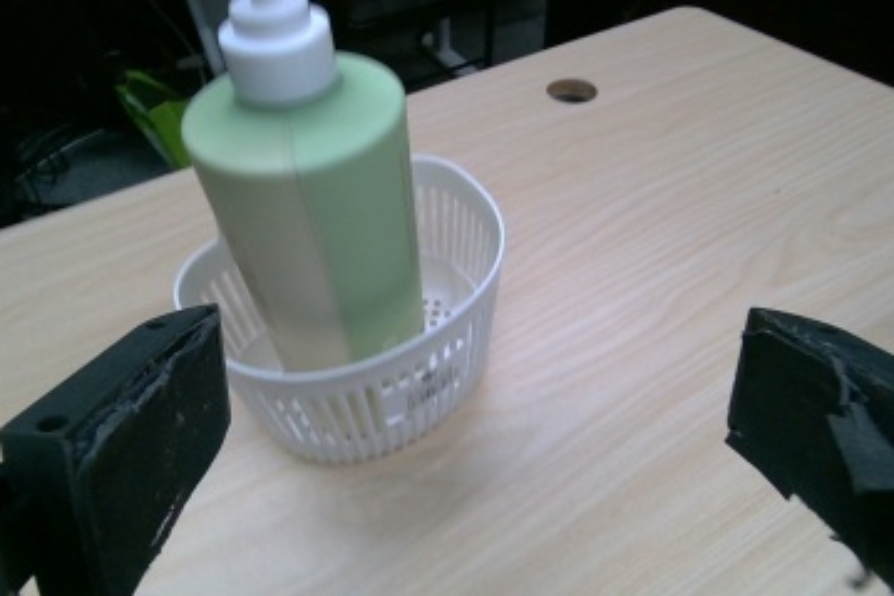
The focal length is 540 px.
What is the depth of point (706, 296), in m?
0.360
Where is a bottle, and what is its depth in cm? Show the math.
Position in the image: (296, 122)
Opposite edges: (204, 191), (410, 174)
Size in the image = sqrt((410 - 204)**2 + (191 - 174)**2) = 207 px
Actual size ~ 7.1 cm
Distance = focal length * actual size / size in the image = 540 * 7.1 / 207 = 18.5 cm
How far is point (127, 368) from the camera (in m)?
0.069
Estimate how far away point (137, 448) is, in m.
0.065
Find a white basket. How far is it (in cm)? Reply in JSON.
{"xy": [346, 413], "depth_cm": 24.6}
